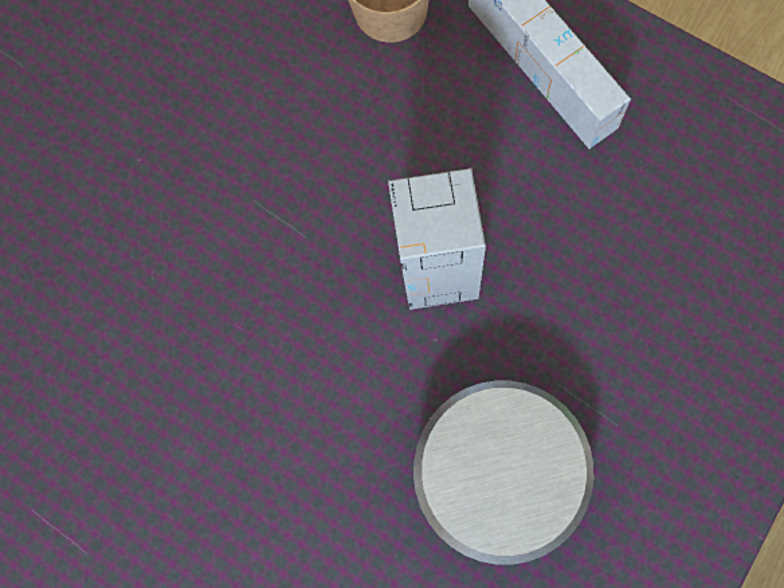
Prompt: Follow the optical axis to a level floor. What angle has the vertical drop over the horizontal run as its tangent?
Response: Approx. 76 deg

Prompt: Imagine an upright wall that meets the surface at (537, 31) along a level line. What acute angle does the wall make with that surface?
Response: Approx. 89 deg

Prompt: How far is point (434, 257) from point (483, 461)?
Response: Approx. 0.103 metres

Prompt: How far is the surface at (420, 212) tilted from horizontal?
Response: Approx. 0 deg

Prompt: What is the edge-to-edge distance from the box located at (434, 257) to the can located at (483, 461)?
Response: Approx. 0.048 metres

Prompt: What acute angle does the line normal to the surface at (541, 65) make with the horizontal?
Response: Approx. 1 deg

